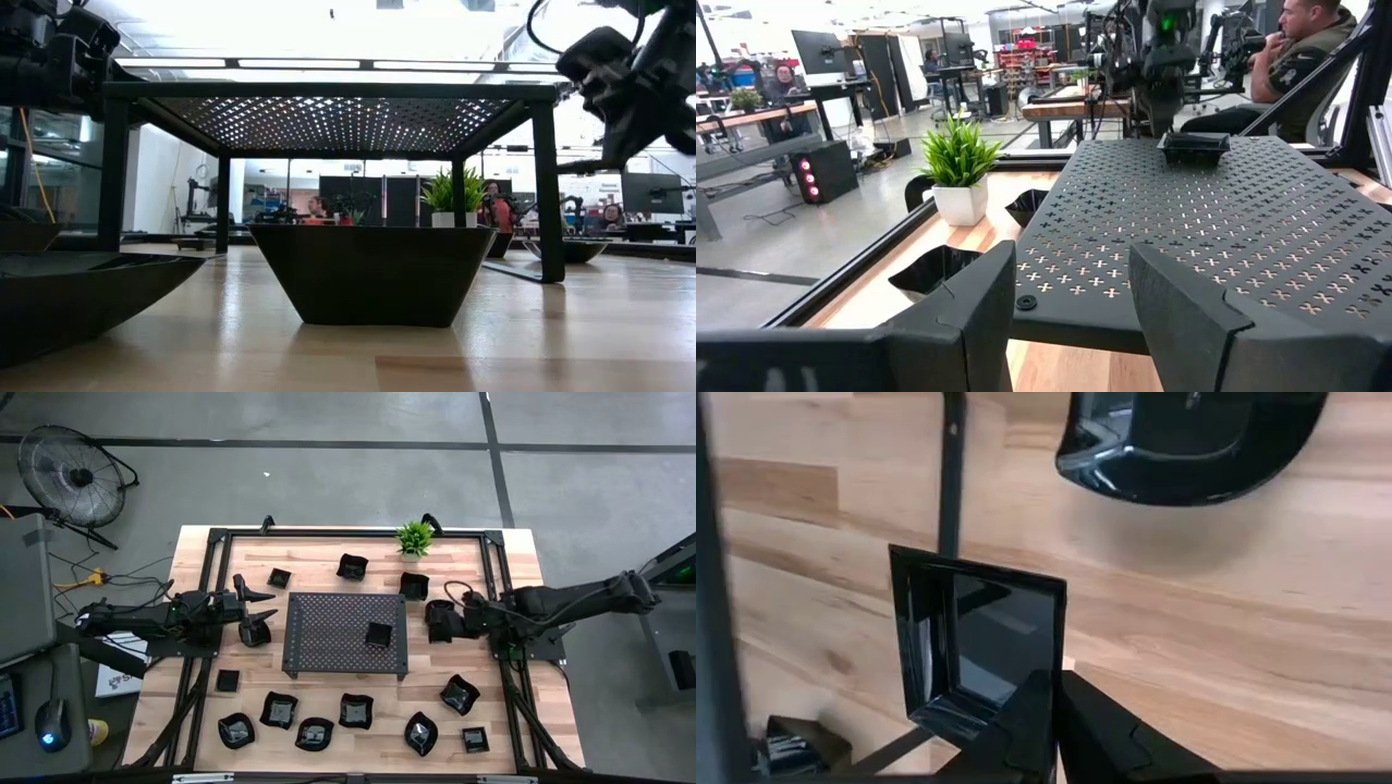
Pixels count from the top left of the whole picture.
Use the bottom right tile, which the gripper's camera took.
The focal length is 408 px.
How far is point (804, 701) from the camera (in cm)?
37.2
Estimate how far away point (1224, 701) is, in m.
0.187
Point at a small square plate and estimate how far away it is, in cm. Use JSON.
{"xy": [980, 646], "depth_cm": 13.3}
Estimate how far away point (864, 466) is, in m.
0.270
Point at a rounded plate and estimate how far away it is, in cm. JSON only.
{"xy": [1187, 441], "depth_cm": 15.8}
